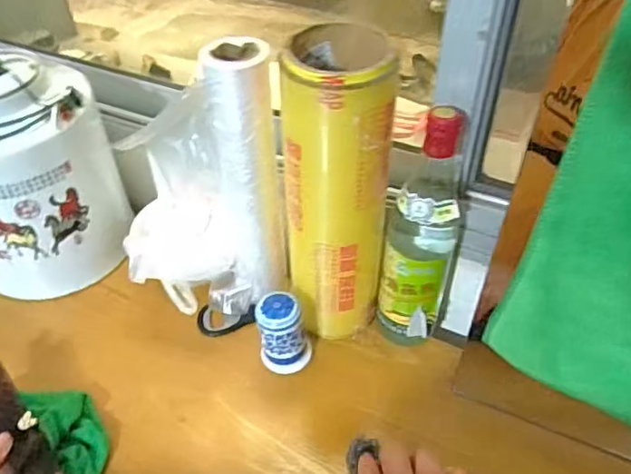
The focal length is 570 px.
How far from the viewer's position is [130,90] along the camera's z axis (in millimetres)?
763

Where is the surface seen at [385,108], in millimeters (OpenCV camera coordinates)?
(53, -97, 434)

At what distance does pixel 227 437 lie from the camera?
544 millimetres

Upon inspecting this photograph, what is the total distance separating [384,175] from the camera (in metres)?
0.49

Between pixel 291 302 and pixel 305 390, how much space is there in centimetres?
9.7

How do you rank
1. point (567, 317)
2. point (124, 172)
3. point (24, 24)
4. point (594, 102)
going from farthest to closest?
point (24, 24)
point (124, 172)
point (567, 317)
point (594, 102)

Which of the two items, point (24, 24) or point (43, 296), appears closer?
point (43, 296)

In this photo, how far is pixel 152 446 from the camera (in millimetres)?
537

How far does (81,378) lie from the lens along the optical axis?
582 mm

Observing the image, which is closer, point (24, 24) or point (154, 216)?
point (154, 216)

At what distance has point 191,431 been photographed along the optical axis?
21.56 inches

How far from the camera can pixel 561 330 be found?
479mm

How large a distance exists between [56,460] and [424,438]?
33.0 cm

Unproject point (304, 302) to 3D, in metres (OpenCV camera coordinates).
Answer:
(-0.012, 0.069, 0.600)

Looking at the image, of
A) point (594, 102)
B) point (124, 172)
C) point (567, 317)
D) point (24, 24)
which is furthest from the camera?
point (24, 24)

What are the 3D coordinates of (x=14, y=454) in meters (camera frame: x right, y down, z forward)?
(-0.252, 0.182, 0.481)

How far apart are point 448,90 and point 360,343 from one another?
27.8cm

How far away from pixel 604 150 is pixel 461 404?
0.27 metres

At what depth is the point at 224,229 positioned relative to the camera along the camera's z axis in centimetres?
60.7

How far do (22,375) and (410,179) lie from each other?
43.3cm

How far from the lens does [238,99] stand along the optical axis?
0.47 meters

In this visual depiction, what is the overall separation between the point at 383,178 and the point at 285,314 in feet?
0.52

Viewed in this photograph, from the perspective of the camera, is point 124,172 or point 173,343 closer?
point 173,343
